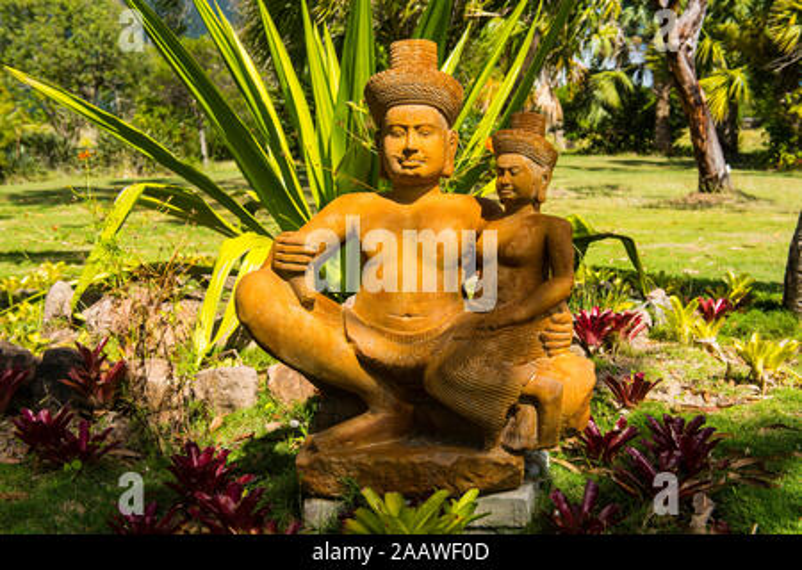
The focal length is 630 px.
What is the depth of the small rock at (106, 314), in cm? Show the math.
Opposite edges: (82, 315), (128, 315)
Physical size ≈ 24.0 cm
Size in the image = 128 − 82 = 46 px
Depth = focal length × physical size / size in the image = 630 × 24.0 / 46 = 328.7 cm
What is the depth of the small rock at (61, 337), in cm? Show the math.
Opposite edges: (44, 337), (79, 333)
Physical size ≈ 18.4 cm
Size in the image = √((79 − 44)² + (337 − 333)²) = 35 px
Depth = focal length × physical size / size in the image = 630 × 18.4 / 35 = 331.2 cm
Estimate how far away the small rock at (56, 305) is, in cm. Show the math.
Opposite edges: (60, 280), (55, 320)
Physical size ≈ 22.5 cm
Size in the image = √((60 − 55)² + (320 − 280)²) = 40 px
Depth = focal length × physical size / size in the image = 630 × 22.5 / 40 = 354.4 cm
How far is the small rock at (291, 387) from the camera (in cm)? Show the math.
Opposite edges: (267, 368), (313, 396)
Physical size ≈ 24.1 cm
Size in the image = √((313 − 267)² + (396 − 368)²) = 54 px
Depth = focal length × physical size / size in the image = 630 × 24.1 / 54 = 281.2 cm
